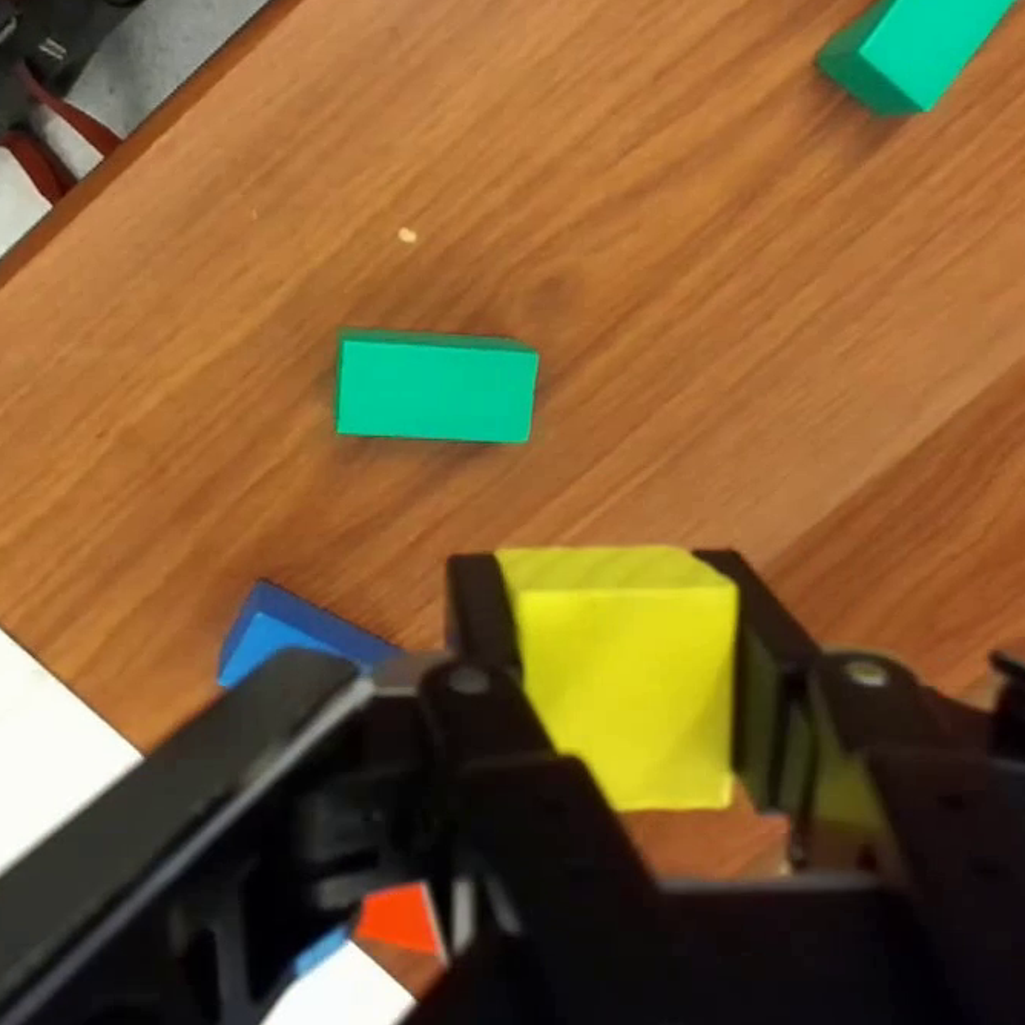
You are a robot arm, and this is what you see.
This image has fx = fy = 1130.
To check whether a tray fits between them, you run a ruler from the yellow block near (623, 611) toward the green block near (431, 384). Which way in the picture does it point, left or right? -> Left
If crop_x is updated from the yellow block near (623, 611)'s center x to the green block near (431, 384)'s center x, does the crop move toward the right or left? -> Left
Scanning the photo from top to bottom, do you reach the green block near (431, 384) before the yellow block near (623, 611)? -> Yes
